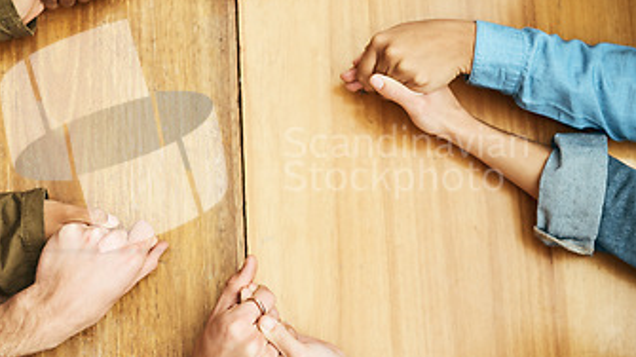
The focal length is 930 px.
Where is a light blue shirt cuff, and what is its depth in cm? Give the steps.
Location: (574, 192)
Endpoints: (564, 247), (581, 133)
Size in pixels = √((581 − 564)² + (247 − 133)²) = 115 px
Actual size ≈ 9.5 cm
Depth = focal length × actual size / size in pixels = 930 × 9.5 / 115 = 76.8 cm
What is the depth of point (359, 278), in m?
0.774
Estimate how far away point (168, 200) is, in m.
0.784
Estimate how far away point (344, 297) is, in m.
0.769
